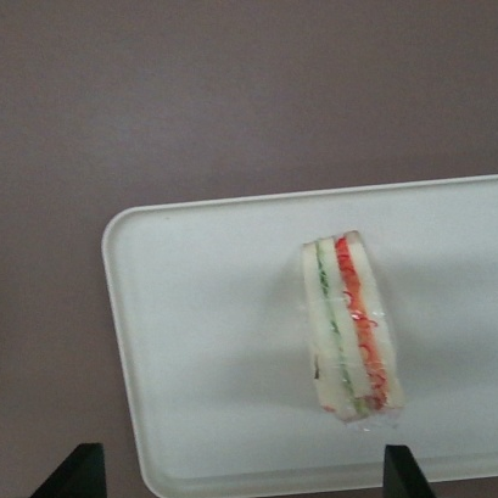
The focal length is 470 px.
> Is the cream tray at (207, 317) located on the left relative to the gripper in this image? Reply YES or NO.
YES
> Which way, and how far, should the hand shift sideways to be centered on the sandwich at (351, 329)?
Right by 2.4 inches
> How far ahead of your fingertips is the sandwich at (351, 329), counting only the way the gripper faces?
About 6.8 inches
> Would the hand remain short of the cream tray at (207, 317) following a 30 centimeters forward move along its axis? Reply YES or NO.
NO
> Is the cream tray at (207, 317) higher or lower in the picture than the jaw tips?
Higher
